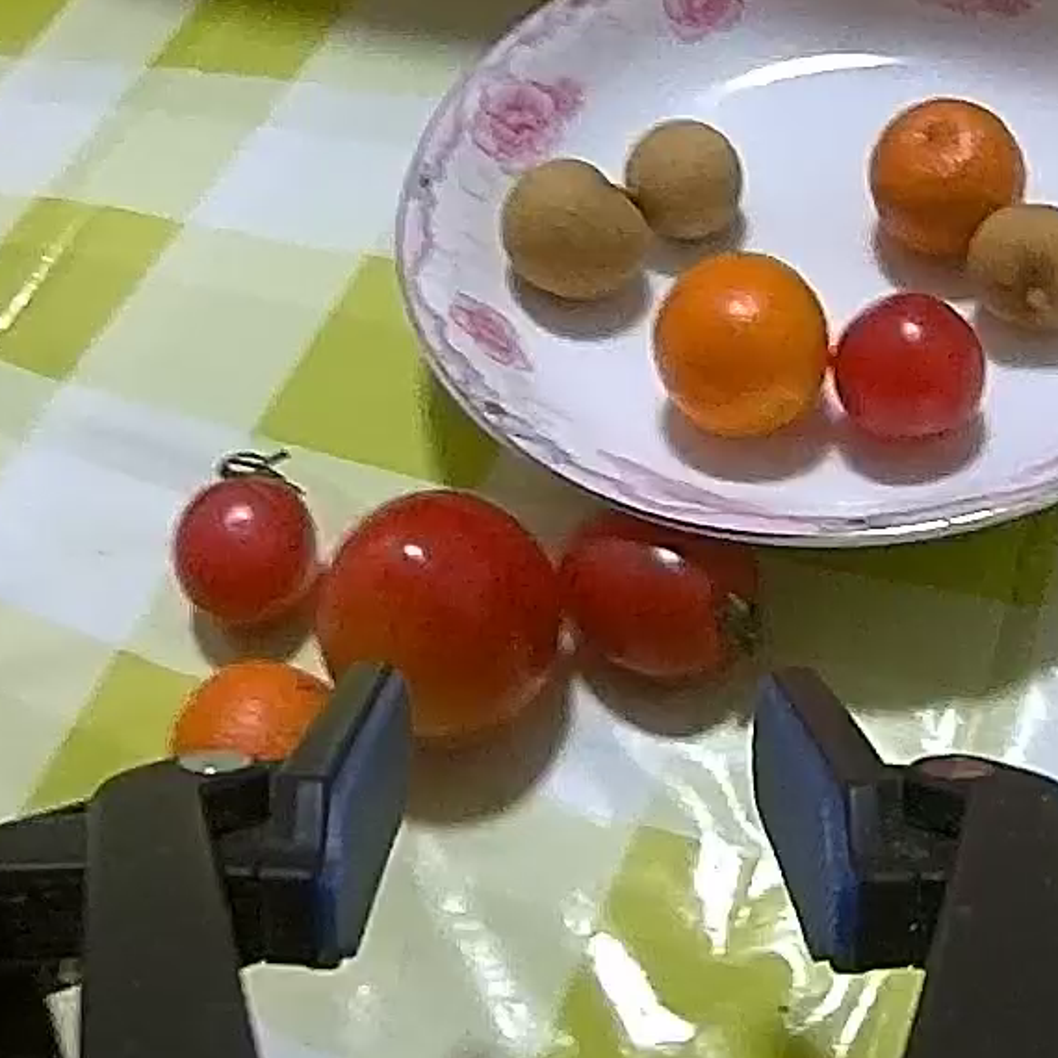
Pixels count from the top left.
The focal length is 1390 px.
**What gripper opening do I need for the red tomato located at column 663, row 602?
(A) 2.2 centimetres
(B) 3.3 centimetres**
(B)

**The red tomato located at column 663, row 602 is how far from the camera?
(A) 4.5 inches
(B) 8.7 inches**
(B)

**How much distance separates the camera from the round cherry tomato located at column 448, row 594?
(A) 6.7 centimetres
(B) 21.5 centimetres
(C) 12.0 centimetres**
(B)

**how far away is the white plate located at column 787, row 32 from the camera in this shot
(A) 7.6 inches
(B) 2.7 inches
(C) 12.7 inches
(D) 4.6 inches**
(C)

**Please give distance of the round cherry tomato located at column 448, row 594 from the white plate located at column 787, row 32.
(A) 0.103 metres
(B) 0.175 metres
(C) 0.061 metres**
(B)

